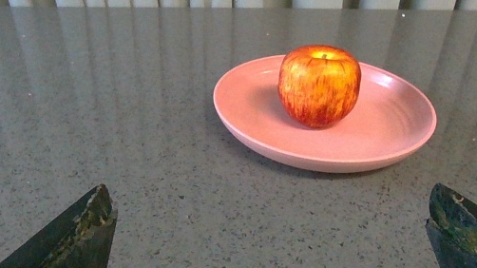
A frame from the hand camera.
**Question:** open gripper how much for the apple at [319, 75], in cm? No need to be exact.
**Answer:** About 7 centimeters.

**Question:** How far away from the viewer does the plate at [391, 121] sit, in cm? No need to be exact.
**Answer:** About 35 centimeters from the camera.

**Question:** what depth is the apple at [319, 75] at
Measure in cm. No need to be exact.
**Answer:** The camera is 30 centimeters from the apple at [319, 75].

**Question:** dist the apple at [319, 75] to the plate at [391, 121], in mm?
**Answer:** My estimate is 96 millimeters.

